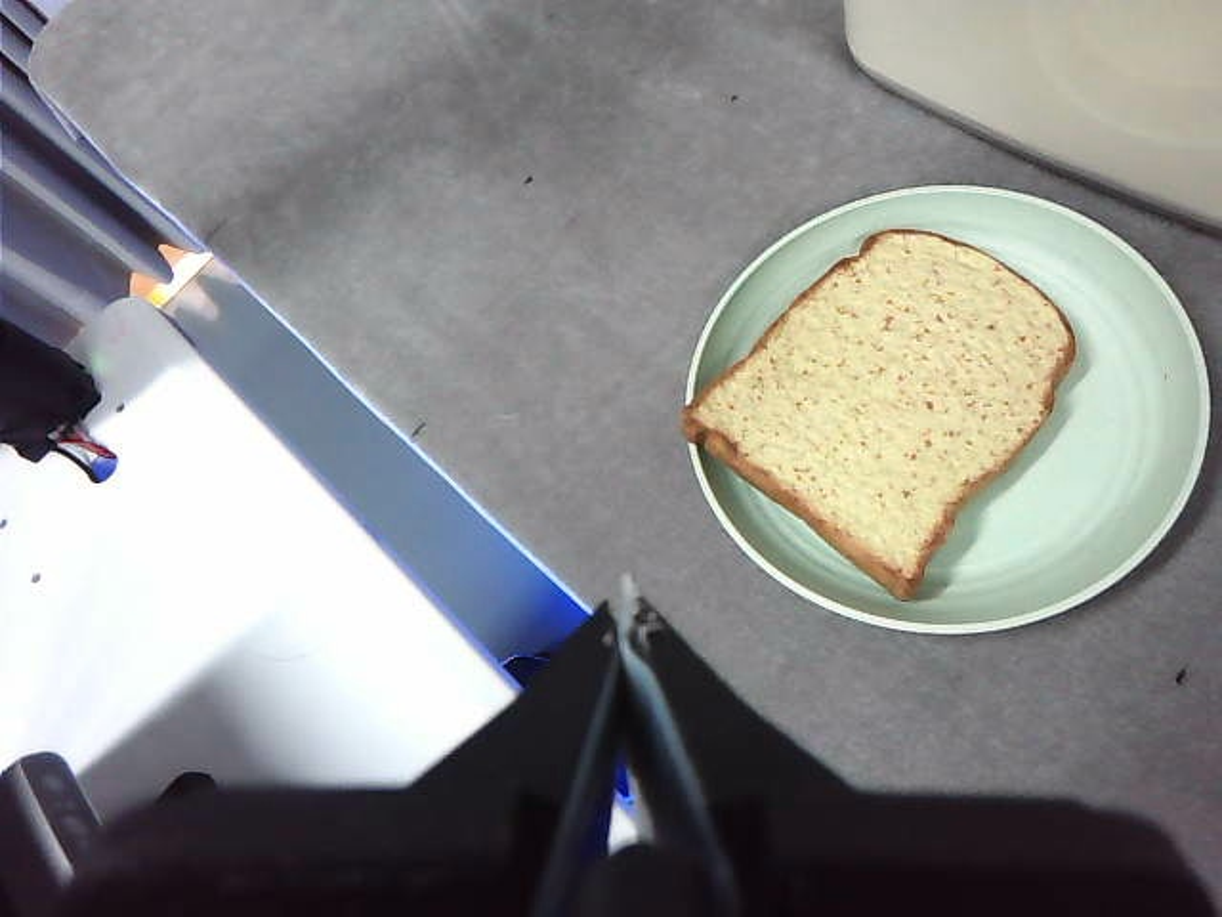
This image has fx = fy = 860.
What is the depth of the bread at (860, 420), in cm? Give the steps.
Real size: about 14.1 cm
Endpoints: (792, 511), (986, 255)
Size in pixels = sqrt((986 - 792)^2 + (511 - 255)^2) = 321 px
Depth = focal length * real size / size in pixels = 860 * 14.1 / 321 = 37.8 cm
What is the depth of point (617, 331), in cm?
42.8
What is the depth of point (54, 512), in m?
0.482
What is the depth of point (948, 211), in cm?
38.3
